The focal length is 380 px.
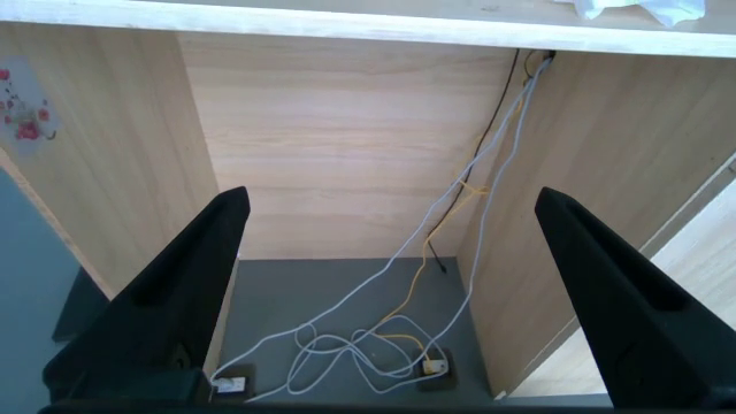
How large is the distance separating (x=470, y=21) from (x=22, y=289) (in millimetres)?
1409

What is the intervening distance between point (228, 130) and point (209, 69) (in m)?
0.148

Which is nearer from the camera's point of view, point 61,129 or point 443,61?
point 61,129

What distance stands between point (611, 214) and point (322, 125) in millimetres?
611

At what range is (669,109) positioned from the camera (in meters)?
0.527

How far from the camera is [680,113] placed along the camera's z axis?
512 mm

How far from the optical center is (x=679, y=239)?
1.707ft

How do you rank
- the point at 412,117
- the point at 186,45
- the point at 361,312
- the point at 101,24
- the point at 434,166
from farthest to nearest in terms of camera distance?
the point at 361,312 → the point at 434,166 → the point at 412,117 → the point at 186,45 → the point at 101,24

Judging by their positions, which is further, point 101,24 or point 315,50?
point 315,50

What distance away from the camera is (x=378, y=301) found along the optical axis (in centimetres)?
118.9

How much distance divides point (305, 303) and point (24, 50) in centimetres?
90.5

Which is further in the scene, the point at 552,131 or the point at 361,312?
the point at 361,312

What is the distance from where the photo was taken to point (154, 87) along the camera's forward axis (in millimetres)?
656

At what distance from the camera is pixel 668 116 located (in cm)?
52.9

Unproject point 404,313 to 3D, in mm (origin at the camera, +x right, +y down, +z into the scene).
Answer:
(99, 293, 1172)

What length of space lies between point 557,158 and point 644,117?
202 millimetres

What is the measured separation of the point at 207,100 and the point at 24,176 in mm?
496

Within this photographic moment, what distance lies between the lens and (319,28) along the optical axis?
27.8cm

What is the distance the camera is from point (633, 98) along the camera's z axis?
588mm

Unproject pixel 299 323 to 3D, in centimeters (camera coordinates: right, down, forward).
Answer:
(-20.8, 31.4, 113.2)

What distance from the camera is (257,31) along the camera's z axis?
10.92 inches

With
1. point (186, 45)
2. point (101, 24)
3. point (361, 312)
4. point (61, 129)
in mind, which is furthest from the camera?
point (361, 312)

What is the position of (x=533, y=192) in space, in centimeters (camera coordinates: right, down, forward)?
(35.3, -5.0, 85.5)
